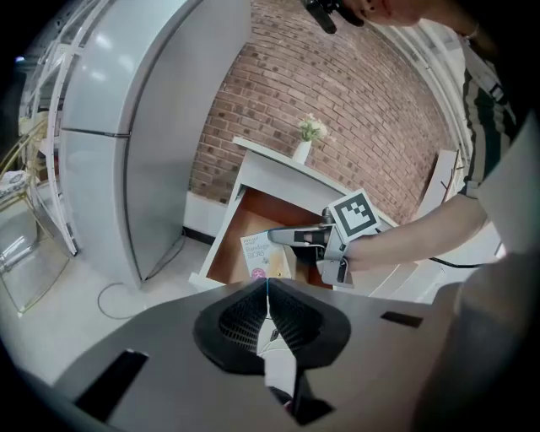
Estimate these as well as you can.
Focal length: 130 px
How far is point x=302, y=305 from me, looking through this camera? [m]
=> about 0.067 m
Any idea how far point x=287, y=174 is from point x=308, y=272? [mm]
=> about 311 mm
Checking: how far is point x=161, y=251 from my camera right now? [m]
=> about 0.637 m
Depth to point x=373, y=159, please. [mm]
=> about 809 mm
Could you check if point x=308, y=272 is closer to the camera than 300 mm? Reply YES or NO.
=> NO
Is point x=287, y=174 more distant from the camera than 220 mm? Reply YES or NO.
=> YES
